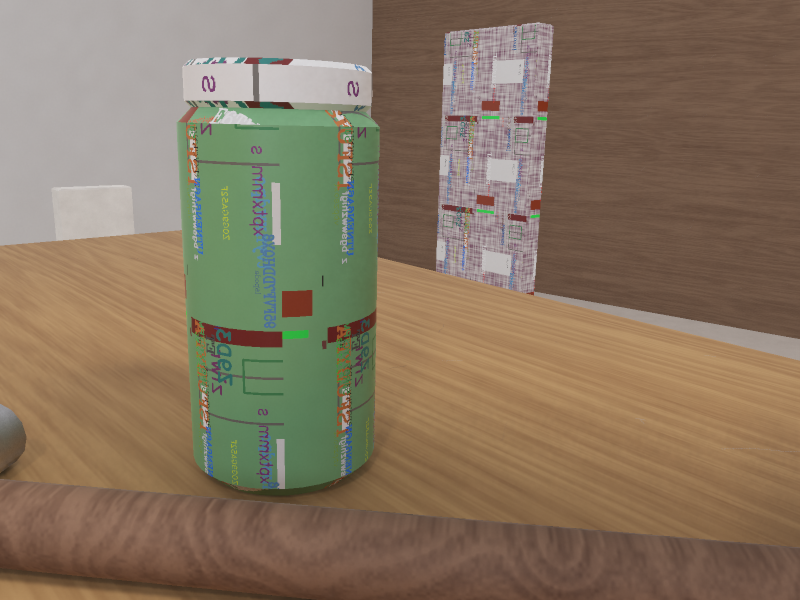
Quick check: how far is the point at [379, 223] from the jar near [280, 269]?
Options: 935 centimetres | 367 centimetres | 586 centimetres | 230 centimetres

367 centimetres

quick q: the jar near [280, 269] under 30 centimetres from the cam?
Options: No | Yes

Yes

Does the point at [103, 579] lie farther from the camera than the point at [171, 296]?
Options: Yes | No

No

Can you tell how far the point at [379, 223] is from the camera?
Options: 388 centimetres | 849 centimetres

388 centimetres

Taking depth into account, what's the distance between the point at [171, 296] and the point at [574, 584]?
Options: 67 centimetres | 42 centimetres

42 centimetres

